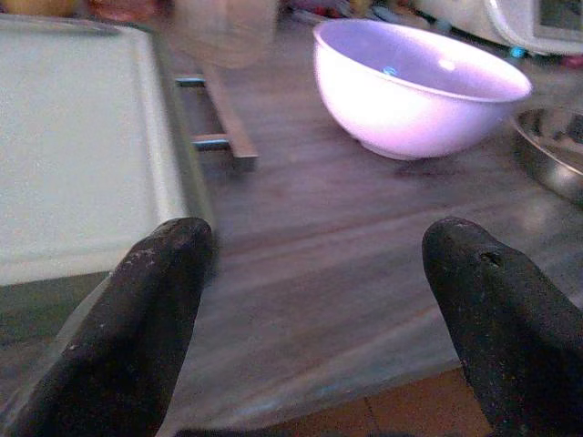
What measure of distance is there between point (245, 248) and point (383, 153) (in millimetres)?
125

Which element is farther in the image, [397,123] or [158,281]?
[397,123]

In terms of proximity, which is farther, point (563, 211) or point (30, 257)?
point (563, 211)

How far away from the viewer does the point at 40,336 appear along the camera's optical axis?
11.9 centimetres

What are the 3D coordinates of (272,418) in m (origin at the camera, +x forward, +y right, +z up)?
(0.120, -0.007, -0.065)

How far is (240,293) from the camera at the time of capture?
0.489 ft

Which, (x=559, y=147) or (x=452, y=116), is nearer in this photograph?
(x=452, y=116)

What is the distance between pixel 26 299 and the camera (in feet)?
0.36

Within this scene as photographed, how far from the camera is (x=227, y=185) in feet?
0.64

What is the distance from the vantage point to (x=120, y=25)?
286mm

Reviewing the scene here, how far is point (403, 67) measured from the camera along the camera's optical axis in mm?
282

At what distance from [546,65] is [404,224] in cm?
52.7

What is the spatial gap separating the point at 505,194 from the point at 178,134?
0.21 metres

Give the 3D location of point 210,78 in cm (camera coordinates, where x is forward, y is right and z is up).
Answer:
(25.5, -5.8, 9.7)

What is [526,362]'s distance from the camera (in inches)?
2.42

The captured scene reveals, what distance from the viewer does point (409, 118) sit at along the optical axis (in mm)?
196

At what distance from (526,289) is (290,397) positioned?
86 millimetres

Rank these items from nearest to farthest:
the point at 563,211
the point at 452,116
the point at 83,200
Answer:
the point at 83,200, the point at 452,116, the point at 563,211

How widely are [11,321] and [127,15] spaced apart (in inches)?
13.27

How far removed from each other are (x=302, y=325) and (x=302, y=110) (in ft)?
0.59

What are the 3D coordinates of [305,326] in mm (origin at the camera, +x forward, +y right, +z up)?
(144, 4, -42)

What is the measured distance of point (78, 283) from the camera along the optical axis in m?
0.12

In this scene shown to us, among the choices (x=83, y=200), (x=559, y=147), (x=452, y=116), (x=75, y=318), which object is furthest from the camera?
(x=559, y=147)
